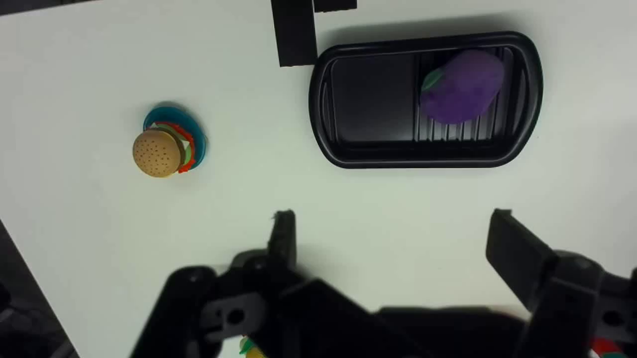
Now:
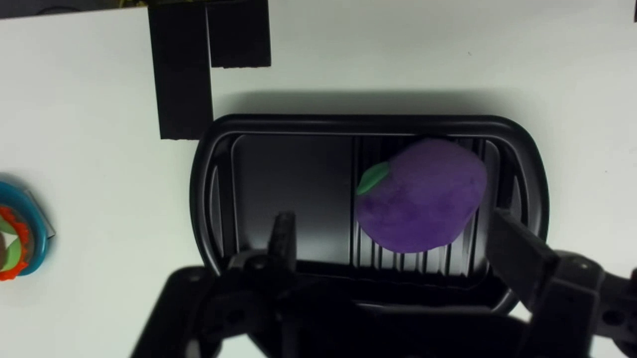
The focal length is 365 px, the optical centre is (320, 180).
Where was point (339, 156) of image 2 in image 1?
[405, 67]
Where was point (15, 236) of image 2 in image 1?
[188, 142]
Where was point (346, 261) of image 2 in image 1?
[410, 138]
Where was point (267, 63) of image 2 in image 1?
[354, 6]
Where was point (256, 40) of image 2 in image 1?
out of view
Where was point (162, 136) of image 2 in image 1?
[281, 64]
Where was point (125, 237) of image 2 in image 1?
[257, 137]
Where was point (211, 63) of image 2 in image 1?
[314, 9]
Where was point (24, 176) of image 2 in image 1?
[183, 101]
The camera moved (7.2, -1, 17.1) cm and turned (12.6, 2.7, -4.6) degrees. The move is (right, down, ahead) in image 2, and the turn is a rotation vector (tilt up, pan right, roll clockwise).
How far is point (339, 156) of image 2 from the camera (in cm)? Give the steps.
Match in image 1: (405, 67)
Lens distortion: small
Corrected for the turn = (405, 67) rotated by (-12.6, -2.7, 4.6) degrees = (389, 157)
Disparity in x = 389 − 339 = 50 px
Pixels from centre = 389 − 320 = 69 px
Depth = (focal length × move right − pixels from centre × move ahead) ÷ disparity = (365 × 7.2 − 69 × 17.1) ÷ 50 = (2628 − 1179.9) ÷ 50 = 1448.1 ÷ 50 = 29.0 cm
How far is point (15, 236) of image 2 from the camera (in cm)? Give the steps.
Match in image 1: (188, 142)
Lens distortion: small
Corrected for the turn = (188, 142) rotated by (-12.6, -2.7, 4.6) degrees = (169, 211)
Disparity in x = 169 − 15 = 154 px
Pixels from centre = 169 − 320 = -151 px
Depth = (focal length × move right − pixels from centre × move ahead) ÷ disparity = (365 × 7.2 − (-151) × 17.1) ÷ 154 = (2628 − (-2582.1)) ÷ 154 = 5210.1 ÷ 154 = 33.8 cm
